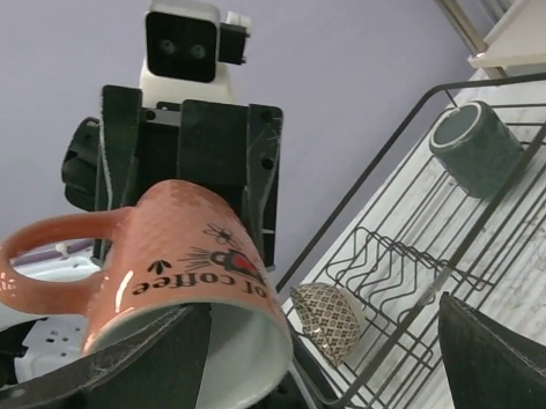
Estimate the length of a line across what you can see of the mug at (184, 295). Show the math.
True span ≈ 10.4 cm
Opposite edges: (59, 217), (290, 362)
Span in pixels = √((290 - 59)² + (362 - 217)²) = 273 px
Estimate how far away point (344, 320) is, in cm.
53.3
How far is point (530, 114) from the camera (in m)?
0.635
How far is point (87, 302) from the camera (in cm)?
16.4
